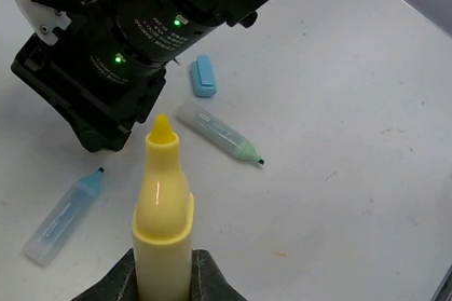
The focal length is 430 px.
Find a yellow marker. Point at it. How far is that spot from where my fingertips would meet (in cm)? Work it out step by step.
Where the fingertips would meet: pixel (169, 258), depth ≈ 14.9 cm
Yellow marker: pixel (163, 217), depth ≈ 9.4 cm
Ahead = object depth - fingertip depth = 9.4 - 14.9 = -5.5 cm
Right of the fingertips ≈ 0.1 cm
Down from the fingertips ≈ -1.5 cm
Distance = sqrt(ahead^2 + right^2 + down^2) = sqrt((-5.5)^2 + 0.1^2 + (-1.5)^2) = 5.7 cm
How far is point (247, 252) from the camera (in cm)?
39.9
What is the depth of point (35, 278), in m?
0.35
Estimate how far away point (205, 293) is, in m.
0.10
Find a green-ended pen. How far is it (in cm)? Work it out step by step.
Position in the image: (194, 115)
Edges: (180, 106), (263, 163)
Apparent size = sqrt((263 - 180)^2 + (163 - 106)^2) = 101 px
Physical size ≈ 10.4 cm
Depth = focal length * physical size / apparent size = 430 * 10.4 / 101 = 44.3 cm
